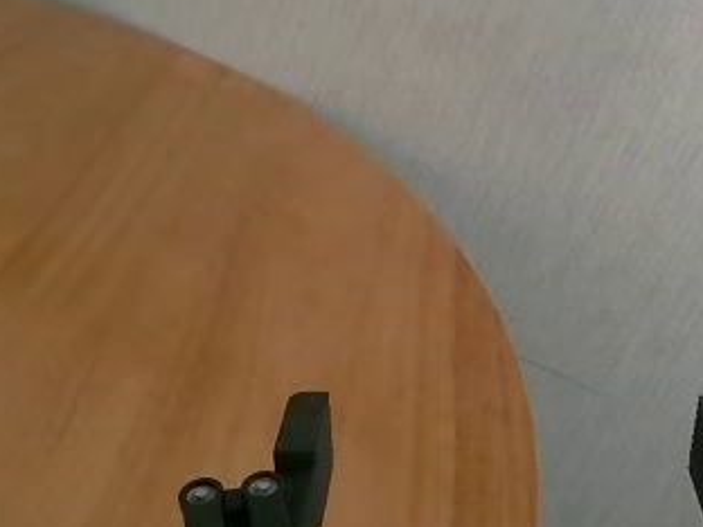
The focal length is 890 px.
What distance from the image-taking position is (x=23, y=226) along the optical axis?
40.9 centimetres

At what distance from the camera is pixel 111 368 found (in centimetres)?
35.4

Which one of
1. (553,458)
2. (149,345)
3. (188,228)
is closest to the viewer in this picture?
(149,345)

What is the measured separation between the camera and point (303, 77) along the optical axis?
584 millimetres

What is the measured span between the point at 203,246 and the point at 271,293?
0.140 ft

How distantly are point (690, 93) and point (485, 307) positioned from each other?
184 mm

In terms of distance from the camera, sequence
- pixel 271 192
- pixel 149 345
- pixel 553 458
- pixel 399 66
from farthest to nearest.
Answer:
pixel 553 458 → pixel 399 66 → pixel 271 192 → pixel 149 345

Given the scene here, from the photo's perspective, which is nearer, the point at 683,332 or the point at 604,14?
the point at 604,14

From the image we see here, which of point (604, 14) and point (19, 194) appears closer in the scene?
point (19, 194)

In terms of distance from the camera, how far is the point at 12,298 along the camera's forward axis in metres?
0.371

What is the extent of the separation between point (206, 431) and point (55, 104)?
0.243 metres

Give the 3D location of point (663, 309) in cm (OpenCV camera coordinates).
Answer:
(20.5, 3.1, 56.8)

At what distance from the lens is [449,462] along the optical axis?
358mm

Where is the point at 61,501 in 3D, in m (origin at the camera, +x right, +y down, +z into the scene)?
(-0.091, 0.075, 0.302)

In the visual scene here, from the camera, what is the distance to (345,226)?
0.480 m

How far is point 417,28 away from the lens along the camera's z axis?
540 millimetres

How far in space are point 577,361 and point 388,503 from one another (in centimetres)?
31.0

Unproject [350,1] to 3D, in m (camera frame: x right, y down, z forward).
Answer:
(0.000, -0.164, 0.548)

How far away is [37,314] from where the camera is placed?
14.47 inches

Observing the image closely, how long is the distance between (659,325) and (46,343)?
15.22 inches

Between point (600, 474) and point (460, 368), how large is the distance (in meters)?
0.292

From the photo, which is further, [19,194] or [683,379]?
[683,379]

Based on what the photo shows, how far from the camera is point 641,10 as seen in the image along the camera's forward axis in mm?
486
